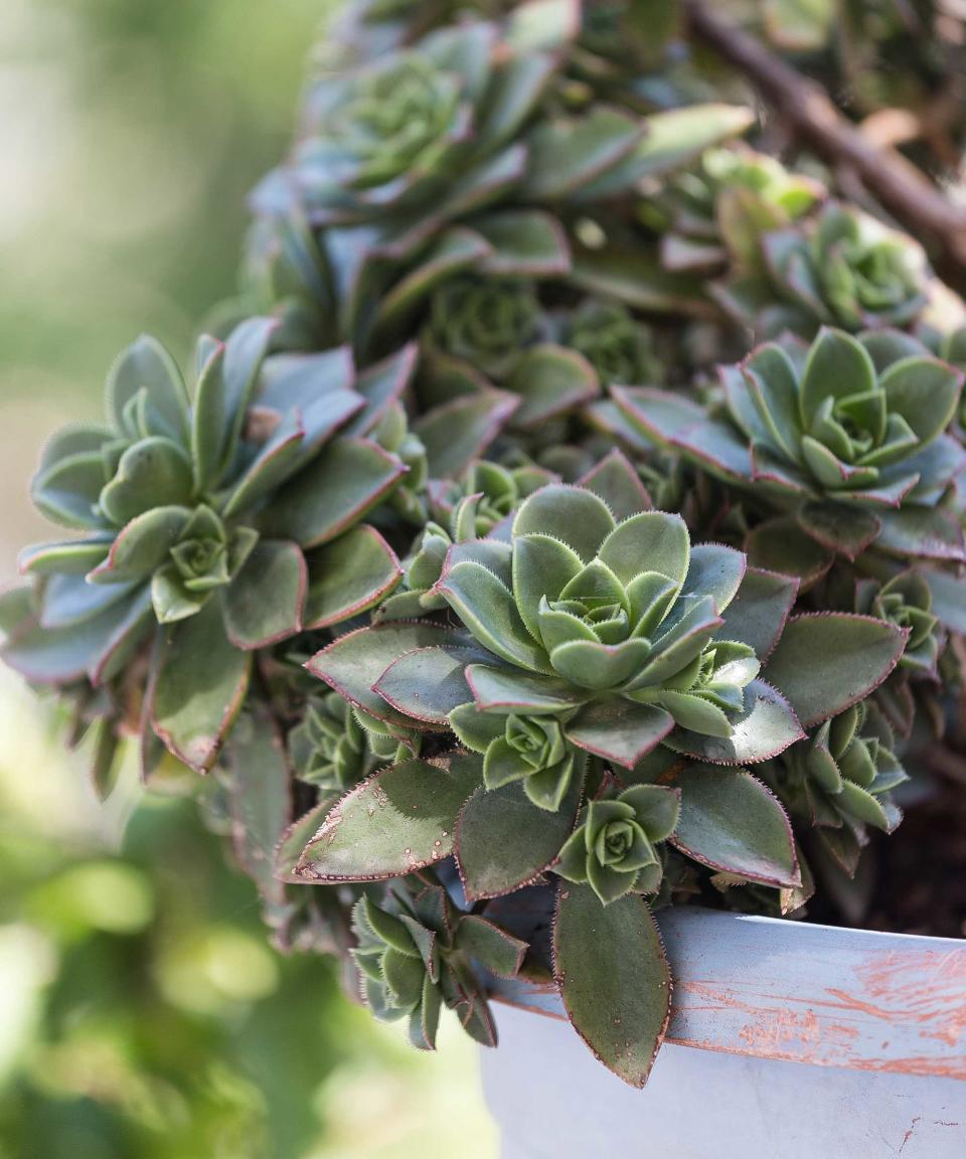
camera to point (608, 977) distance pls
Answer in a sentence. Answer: The camera is 37.3 cm from point (608, 977).
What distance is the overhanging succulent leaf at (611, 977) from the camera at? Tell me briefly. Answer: 37.3 cm.
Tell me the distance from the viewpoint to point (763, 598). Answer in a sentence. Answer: The camera is 39.5 cm from point (763, 598).
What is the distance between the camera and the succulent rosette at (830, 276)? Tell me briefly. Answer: Estimated at 49.3 cm.
